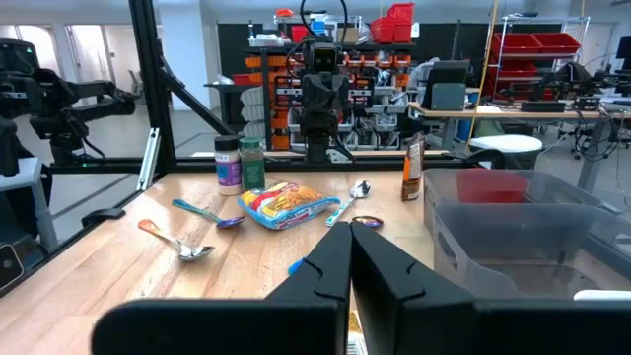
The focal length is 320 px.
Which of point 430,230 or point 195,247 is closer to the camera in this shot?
point 195,247

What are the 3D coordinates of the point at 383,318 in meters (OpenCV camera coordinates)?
(0.014, 0.030, 0.068)

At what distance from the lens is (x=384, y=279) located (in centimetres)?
6.6

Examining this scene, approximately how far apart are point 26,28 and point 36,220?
4.871 metres

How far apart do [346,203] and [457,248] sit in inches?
11.51

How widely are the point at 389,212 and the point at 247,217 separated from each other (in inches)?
9.53

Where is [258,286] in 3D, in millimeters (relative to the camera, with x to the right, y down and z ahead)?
(-67, 124, 367)

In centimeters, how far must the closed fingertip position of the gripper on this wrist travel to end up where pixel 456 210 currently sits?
32.0

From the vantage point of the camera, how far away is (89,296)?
0.350 m

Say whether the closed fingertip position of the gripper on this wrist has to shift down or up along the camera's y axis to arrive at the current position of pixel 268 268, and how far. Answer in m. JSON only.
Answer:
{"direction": "down", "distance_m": 0.094}

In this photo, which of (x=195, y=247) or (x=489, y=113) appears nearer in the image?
(x=195, y=247)

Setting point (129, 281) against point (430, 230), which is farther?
point (430, 230)

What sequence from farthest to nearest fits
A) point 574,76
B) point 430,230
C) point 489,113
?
1. point 574,76
2. point 489,113
3. point 430,230

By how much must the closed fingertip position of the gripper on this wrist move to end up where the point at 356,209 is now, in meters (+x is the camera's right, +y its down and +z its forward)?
(0.059, 0.034, 0.453)

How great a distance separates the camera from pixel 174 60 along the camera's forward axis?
548.3 cm

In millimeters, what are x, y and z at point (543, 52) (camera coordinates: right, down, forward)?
(3188, -1783, 4430)

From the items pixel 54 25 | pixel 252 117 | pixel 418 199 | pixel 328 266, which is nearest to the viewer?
pixel 328 266

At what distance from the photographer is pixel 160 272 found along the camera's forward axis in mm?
392

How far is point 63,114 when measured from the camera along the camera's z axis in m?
0.721

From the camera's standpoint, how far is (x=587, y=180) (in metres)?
2.617

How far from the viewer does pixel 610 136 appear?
2.313 meters

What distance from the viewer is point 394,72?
2262 millimetres

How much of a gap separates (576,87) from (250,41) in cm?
284.4

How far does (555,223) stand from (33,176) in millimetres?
1158

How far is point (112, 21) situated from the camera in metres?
4.457

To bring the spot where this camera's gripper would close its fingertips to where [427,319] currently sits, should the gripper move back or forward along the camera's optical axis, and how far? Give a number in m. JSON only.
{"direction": "back", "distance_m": 0.062}

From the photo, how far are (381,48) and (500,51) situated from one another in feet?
10.918
